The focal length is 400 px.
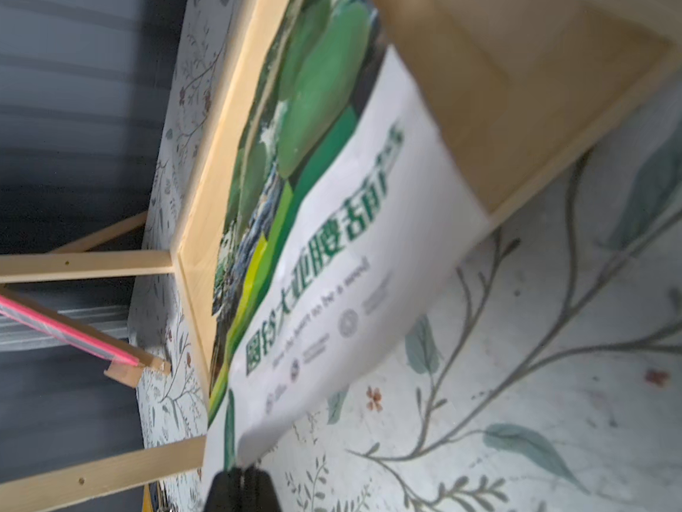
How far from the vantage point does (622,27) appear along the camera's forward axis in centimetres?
10.8

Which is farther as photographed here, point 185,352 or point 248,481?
point 185,352

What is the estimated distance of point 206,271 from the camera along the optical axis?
28.5cm

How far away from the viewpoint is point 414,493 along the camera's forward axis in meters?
0.164

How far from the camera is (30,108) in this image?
391mm

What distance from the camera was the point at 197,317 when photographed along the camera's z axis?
30.6 centimetres

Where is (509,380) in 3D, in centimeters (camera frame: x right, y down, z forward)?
(4.9, 3.6, 13.6)

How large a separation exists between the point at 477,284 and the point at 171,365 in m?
0.410

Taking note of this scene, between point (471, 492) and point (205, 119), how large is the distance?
1.006 feet

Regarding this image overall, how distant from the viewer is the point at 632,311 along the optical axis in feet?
0.372

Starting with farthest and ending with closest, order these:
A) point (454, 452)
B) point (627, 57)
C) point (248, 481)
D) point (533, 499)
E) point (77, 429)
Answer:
point (77, 429) > point (454, 452) > point (533, 499) > point (627, 57) > point (248, 481)

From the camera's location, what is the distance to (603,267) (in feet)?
0.384

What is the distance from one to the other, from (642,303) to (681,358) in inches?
0.49

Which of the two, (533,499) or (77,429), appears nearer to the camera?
(533,499)

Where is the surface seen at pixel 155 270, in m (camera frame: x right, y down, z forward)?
(-0.167, 0.012, 0.328)

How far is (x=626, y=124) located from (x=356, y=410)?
0.137m

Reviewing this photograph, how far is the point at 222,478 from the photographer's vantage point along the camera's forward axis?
81 millimetres
